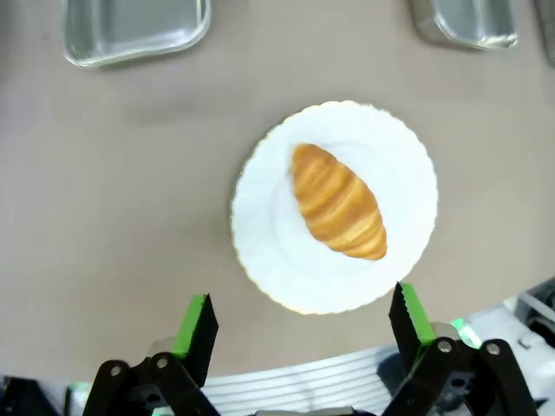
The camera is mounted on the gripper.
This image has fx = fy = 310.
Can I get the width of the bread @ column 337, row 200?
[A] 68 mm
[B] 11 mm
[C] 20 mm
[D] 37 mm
A
